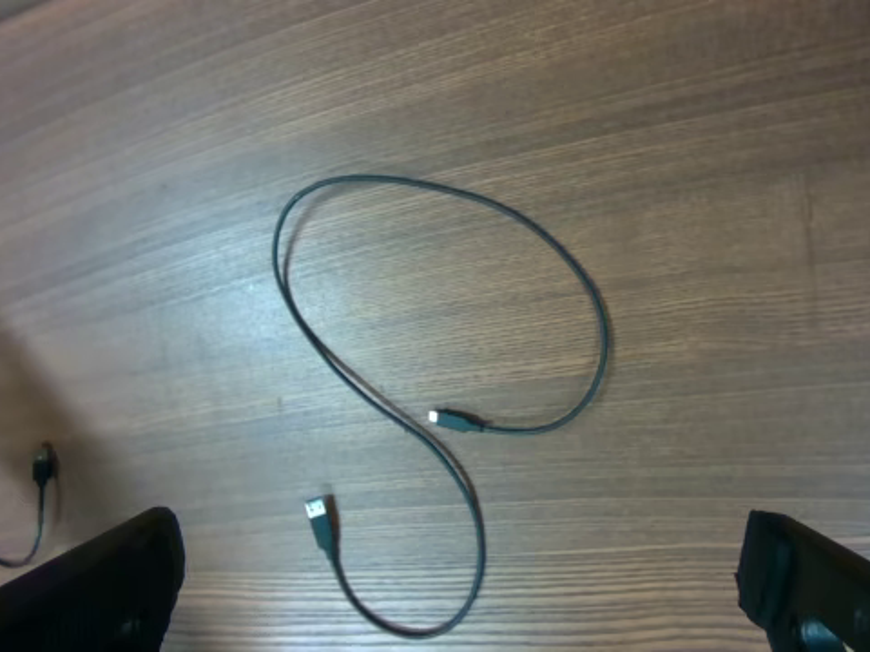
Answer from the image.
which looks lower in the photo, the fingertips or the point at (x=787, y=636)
The point at (x=787, y=636).
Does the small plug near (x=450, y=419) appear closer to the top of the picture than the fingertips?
Yes.
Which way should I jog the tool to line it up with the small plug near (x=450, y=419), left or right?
Left.
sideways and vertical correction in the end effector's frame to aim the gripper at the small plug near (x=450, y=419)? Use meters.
Left by 0.016m and down by 0.160m.
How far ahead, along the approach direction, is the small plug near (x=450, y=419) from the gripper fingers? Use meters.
Approximately 0.276m.
